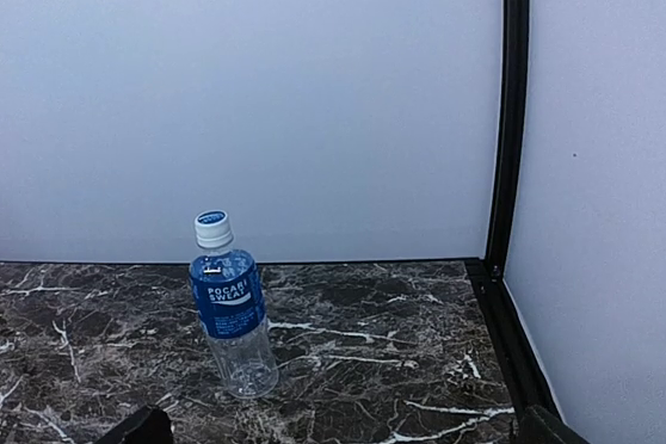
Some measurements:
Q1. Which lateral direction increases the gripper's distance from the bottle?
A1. Right

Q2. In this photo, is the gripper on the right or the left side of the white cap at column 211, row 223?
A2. Right

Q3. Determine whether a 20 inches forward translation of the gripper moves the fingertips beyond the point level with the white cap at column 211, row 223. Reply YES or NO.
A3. YES

